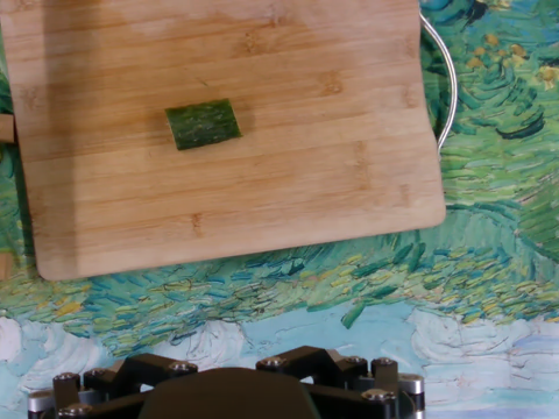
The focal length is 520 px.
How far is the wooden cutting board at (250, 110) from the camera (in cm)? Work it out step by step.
Physical size ≈ 33.1 cm
Endpoints: (19, 141), (422, 87)
Size in pixels = √((422 - 19)² + (141 - 87)²) = 407 px
Depth = focal length · physical size / size in pixels = 520 · 33.1 / 407 = 42.3 cm
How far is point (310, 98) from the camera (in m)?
0.431
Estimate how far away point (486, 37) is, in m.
0.450
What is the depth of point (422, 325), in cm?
45.5
